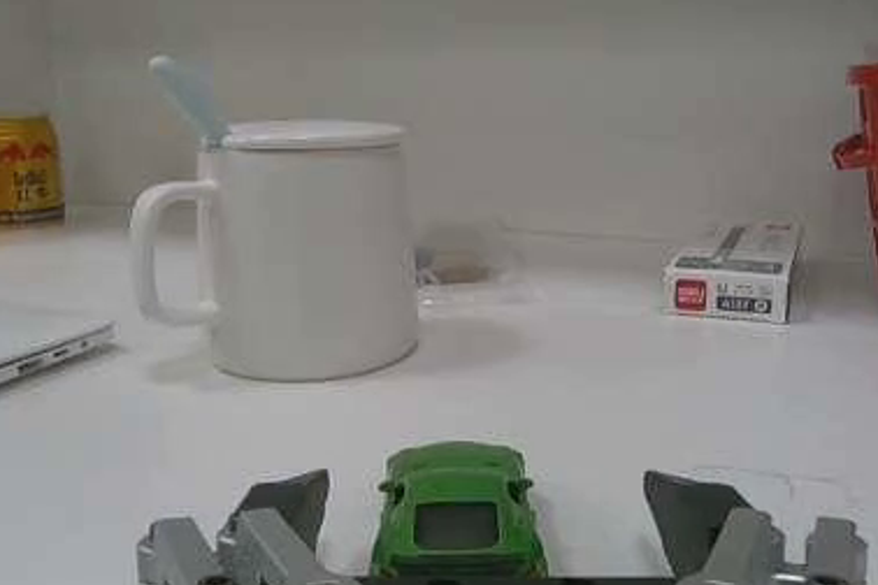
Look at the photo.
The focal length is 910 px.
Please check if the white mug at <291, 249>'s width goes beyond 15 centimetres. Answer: No
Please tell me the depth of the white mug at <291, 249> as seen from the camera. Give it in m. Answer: 0.343 metres
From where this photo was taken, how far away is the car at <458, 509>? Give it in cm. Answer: 20.5 centimetres
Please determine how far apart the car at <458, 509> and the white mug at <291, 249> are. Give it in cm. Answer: 16.4 centimetres
